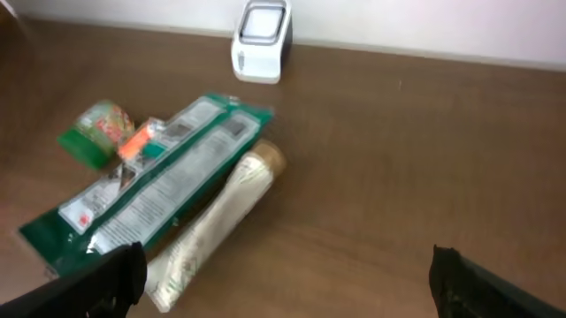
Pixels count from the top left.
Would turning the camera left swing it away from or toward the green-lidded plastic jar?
Toward.
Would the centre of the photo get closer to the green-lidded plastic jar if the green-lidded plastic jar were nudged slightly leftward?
No.
